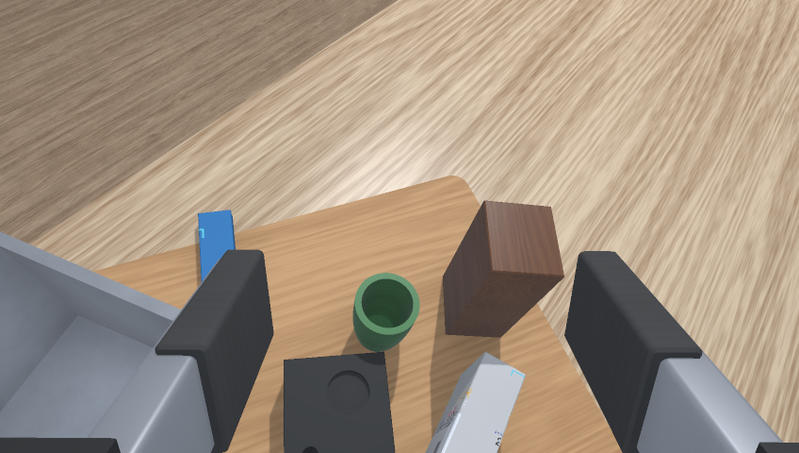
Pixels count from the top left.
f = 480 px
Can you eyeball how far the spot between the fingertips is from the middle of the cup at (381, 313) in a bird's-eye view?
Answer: ~0.095 metres
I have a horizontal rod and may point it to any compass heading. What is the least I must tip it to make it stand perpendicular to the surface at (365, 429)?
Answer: ~90°
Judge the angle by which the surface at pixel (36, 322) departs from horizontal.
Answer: ~90°
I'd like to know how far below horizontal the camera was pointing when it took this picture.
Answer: ~58°
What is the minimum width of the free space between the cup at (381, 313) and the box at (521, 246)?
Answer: ~0.034 metres
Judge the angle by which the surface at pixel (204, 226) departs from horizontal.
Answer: ~0°
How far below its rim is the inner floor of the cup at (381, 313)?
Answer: ~0.059 metres
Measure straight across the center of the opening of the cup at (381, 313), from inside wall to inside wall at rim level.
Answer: ~0.037 metres
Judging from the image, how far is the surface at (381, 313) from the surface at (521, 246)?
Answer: ~0.141 metres
